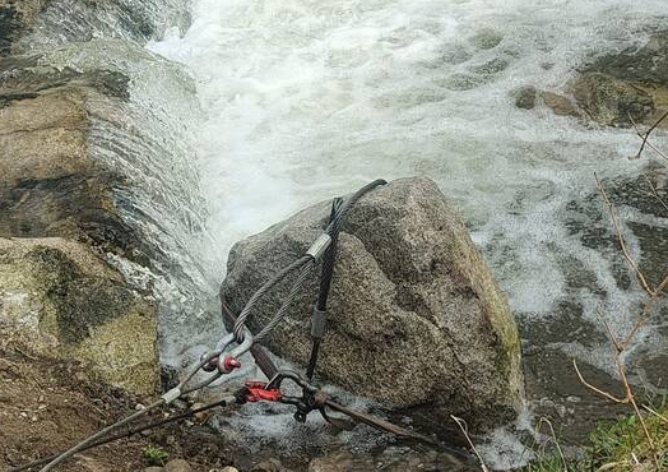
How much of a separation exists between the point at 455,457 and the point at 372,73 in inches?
211

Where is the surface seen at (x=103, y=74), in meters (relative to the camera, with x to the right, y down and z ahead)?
(-2.08, -1.46, 7.35)

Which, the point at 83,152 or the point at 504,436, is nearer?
the point at 504,436

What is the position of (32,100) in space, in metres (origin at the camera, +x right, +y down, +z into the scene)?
(-2.48, -1.12, 6.67)

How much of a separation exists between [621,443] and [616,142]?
415 centimetres

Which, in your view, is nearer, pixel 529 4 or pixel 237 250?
pixel 237 250

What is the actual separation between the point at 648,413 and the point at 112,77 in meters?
5.39

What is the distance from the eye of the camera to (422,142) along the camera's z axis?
23.8 ft

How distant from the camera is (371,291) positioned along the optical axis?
4.31 m

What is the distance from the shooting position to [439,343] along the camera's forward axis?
424cm

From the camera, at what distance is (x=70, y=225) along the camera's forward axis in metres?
5.20

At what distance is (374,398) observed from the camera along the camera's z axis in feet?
14.4

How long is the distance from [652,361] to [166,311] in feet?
9.59

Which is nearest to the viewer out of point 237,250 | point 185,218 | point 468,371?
point 468,371

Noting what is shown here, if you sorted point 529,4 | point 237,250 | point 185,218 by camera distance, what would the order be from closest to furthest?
point 237,250, point 185,218, point 529,4

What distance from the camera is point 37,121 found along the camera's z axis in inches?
247

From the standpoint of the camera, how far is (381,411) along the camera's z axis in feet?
14.4

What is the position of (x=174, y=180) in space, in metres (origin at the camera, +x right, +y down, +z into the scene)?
(-1.28, -0.44, 6.51)

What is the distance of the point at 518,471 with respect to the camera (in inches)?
159

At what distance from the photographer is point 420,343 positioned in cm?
425

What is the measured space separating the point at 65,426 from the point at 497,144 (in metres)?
4.64

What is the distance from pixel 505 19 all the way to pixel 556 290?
4861 millimetres
